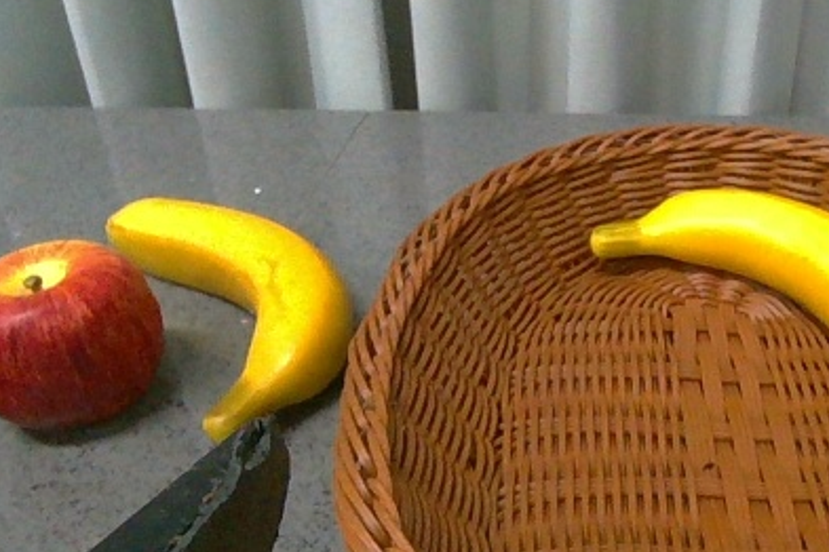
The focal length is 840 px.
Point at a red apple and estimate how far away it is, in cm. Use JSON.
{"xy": [55, 340], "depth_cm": 30.1}
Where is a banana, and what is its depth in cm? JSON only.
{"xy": [233, 255], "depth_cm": 38.2}
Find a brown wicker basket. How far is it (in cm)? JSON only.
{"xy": [642, 510], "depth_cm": 27.9}
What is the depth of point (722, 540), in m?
0.270
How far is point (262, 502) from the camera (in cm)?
9.2
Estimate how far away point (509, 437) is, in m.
0.307
